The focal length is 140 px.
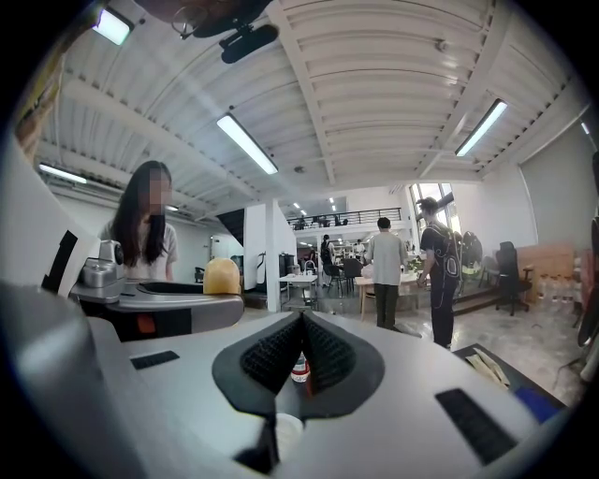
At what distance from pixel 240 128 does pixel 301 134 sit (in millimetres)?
1030

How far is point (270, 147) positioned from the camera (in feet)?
7.48

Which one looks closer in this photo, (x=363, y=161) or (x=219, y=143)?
(x=219, y=143)

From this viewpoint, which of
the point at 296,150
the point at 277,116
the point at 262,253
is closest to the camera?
the point at 277,116

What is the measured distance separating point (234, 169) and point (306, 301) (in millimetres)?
3485

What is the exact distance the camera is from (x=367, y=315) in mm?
2614

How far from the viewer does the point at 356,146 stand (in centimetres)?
227.0

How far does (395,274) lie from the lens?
1.70m

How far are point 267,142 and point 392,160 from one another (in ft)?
8.59

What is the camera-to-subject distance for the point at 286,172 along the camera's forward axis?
310.3 cm

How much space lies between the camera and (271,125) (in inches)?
71.20

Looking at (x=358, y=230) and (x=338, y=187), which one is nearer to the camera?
(x=338, y=187)

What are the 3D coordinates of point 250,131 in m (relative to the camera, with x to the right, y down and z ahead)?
(-0.830, -1.749, 1.868)

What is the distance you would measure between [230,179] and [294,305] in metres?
3.39

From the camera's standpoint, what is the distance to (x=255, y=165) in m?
2.75

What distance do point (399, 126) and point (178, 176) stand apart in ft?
15.49

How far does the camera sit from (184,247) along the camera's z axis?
462.7 centimetres

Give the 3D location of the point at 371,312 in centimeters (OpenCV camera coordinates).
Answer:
(155.0, 161.4, 280.4)

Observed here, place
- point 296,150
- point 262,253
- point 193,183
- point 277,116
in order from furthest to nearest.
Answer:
point 262,253
point 193,183
point 296,150
point 277,116

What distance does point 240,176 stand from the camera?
10.142 feet

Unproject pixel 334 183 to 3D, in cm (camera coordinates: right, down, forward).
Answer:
(79.9, -139.3, 330.3)

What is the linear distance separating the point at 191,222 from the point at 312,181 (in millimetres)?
4835
